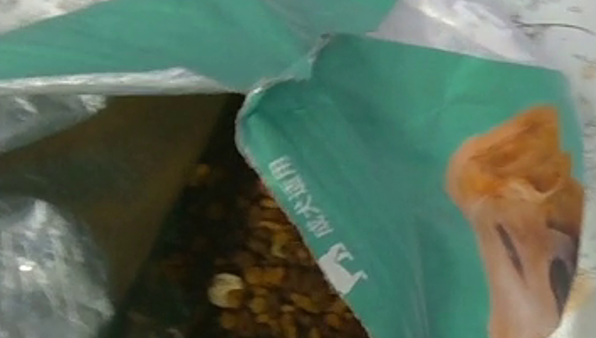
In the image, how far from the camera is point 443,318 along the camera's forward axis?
138 mm

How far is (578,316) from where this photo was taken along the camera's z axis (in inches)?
17.16

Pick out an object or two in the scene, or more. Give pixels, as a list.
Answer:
- pet food [264, 310]

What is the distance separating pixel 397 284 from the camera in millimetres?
128

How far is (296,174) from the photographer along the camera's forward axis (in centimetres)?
12.6

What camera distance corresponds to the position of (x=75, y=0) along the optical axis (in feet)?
2.051

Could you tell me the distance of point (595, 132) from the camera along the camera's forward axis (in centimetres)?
44.6
